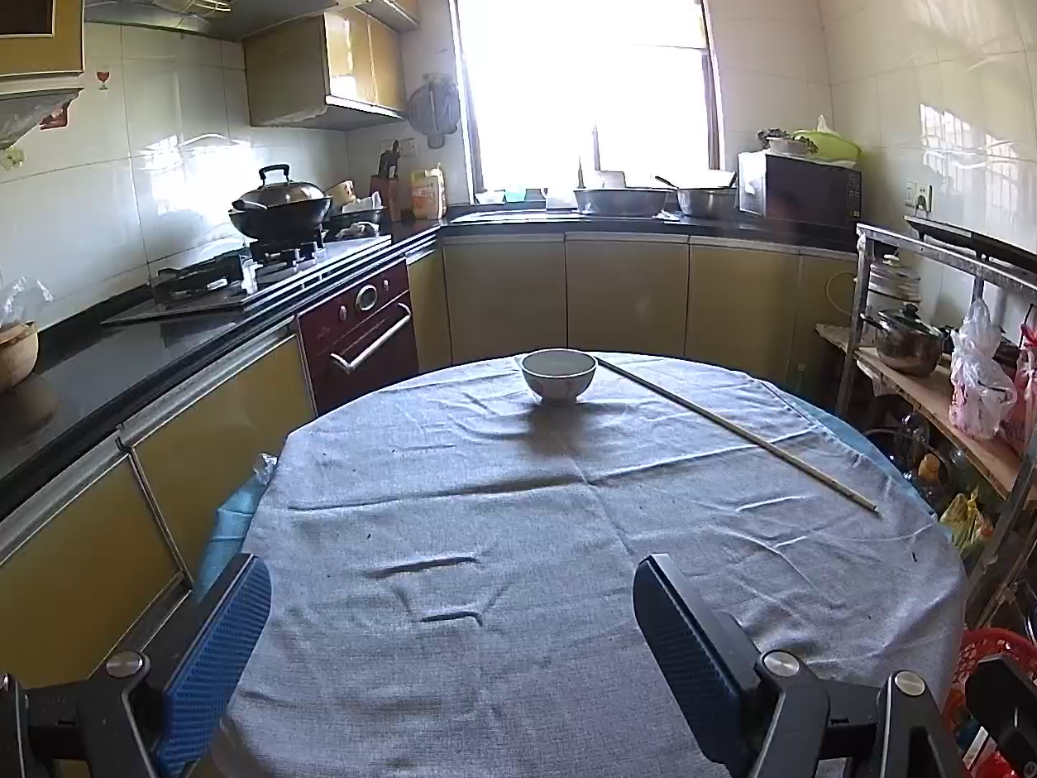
To tow the microwave at <777, 187> further from the centre of the photo, which side of it should the rope be tied to, right or left?
A) right
B) left
Answer:
A
Would the left arm have the shorter reach to the microwave at <777, 187>, if arms stood at the photo's left and right edges?
A) no
B) yes
Answer:
A
